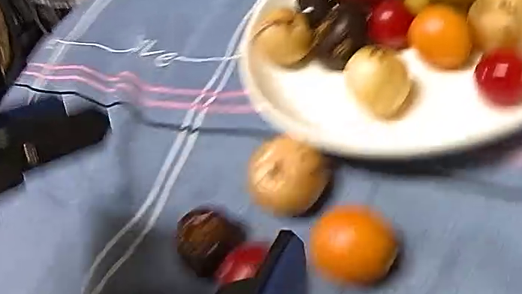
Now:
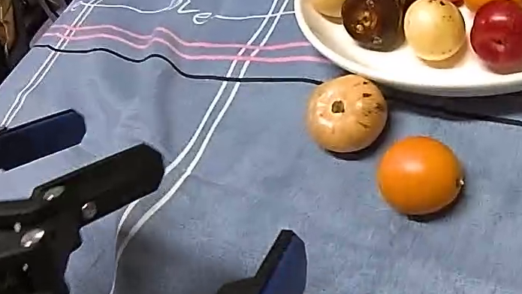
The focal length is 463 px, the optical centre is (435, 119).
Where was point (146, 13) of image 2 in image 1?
[116, 53]
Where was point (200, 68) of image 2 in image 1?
[162, 115]
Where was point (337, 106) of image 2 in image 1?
[277, 169]
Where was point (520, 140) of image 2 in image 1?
[463, 203]
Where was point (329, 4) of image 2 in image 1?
[275, 52]
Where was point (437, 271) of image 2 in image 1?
out of view
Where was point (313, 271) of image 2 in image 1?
out of view
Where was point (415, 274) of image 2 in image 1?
out of view
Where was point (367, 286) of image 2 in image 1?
out of view
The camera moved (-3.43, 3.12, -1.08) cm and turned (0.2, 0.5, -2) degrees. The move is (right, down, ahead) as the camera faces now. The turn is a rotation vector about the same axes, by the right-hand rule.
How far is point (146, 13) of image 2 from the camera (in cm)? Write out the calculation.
Match in image 1: (116, 53)
Lens distortion: too large to triangulate
Depth ≈ 40.7 cm
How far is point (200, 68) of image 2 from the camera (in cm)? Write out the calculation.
Match in image 1: (162, 115)
Lens distortion: too large to triangulate
Depth ≈ 33.2 cm
